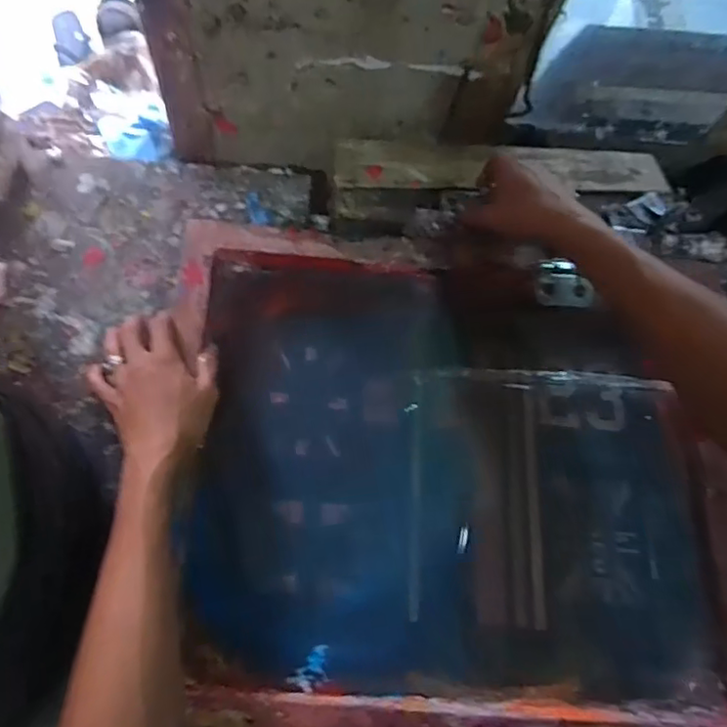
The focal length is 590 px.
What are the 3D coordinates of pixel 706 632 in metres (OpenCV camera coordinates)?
(0.306, 0.241, 0.569)

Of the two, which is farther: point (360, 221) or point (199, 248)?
point (360, 221)

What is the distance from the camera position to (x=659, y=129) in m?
0.87

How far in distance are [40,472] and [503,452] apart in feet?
1.38

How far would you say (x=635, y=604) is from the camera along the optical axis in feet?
1.88

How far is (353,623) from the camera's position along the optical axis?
1.771ft

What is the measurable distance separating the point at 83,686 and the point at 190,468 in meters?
0.22

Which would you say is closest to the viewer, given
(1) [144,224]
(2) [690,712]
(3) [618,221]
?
(2) [690,712]

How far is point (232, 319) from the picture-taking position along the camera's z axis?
0.61 metres

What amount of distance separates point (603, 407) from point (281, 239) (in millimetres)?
374

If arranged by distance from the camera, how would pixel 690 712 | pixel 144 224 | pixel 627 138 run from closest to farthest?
pixel 690 712 < pixel 144 224 < pixel 627 138

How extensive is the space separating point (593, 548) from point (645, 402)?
162 mm

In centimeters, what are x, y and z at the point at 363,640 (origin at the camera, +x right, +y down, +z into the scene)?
(-0.1, 24.6, 53.7)

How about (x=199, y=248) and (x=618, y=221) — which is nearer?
(x=199, y=248)

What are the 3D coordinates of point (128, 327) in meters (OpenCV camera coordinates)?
(-0.230, -0.035, 0.559)

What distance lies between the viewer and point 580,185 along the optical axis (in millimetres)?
714

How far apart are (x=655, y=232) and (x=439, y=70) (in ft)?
0.95

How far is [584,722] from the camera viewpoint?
0.50m

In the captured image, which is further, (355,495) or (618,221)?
(618,221)

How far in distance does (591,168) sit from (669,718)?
1.929 feet

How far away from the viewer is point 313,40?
593 mm

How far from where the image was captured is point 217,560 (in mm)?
535

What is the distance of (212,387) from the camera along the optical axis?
0.52 m
